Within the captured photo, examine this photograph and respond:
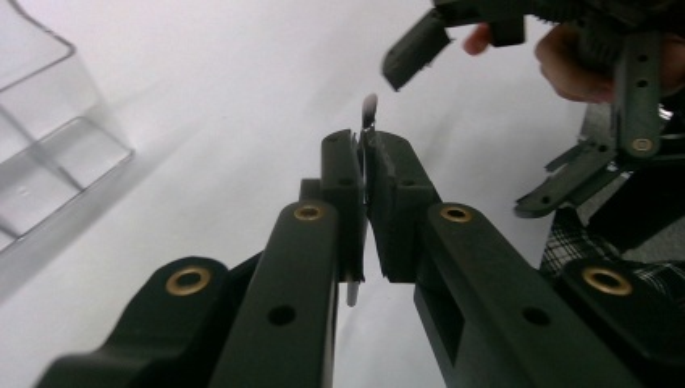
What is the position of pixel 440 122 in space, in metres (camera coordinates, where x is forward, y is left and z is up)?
(0.310, -0.086, 0.064)

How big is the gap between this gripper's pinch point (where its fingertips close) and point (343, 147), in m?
0.01

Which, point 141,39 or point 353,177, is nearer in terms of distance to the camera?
point 353,177

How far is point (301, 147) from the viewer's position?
10.78 inches

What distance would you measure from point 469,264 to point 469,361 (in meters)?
0.02

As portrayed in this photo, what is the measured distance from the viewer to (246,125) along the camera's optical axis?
27.8 cm

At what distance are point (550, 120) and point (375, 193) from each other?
30.3cm

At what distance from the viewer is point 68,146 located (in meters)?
0.21

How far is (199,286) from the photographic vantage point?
6.2 centimetres

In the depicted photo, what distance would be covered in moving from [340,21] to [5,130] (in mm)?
293

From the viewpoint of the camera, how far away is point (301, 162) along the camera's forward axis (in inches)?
10.50

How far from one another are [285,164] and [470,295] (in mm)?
218

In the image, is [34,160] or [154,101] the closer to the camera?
[34,160]

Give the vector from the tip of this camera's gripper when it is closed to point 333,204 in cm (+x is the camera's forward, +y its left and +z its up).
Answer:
(-1.7, 0.7, -0.7)

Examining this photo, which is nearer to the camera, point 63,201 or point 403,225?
point 403,225

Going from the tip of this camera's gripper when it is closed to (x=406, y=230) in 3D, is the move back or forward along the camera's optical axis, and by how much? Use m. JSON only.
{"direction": "back", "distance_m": 0.018}

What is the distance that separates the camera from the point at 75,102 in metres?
0.19

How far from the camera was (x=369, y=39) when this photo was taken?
35.6 cm

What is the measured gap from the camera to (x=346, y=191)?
90 millimetres

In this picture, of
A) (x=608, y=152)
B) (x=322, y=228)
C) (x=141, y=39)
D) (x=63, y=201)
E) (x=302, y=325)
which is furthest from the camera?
(x=141, y=39)

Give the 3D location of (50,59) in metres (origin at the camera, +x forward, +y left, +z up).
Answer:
(0.188, 0.157, 0.073)

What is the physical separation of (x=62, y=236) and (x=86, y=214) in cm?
1.8

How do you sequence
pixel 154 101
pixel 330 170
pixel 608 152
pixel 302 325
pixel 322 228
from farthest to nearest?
pixel 154 101
pixel 608 152
pixel 330 170
pixel 322 228
pixel 302 325

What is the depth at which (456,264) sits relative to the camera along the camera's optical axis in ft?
0.21

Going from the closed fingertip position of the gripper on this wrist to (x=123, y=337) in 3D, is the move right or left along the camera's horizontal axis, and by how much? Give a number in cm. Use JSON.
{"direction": "left", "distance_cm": 3.7}

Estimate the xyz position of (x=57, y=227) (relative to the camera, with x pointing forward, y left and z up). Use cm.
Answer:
(21.6, 17.8, -2.0)
